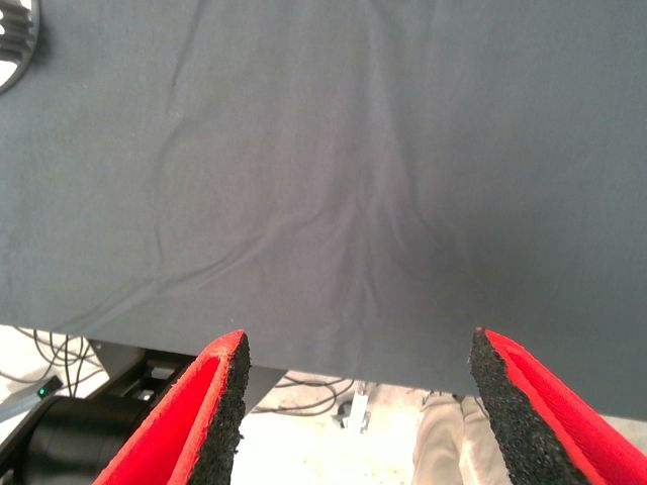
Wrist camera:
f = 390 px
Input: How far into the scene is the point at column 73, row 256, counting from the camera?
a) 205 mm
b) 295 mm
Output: b
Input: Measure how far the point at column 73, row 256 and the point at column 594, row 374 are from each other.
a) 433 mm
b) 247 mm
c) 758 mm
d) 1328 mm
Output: a
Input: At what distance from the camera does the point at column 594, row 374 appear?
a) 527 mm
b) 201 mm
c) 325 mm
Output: c
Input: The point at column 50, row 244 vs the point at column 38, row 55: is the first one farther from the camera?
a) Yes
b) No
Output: a
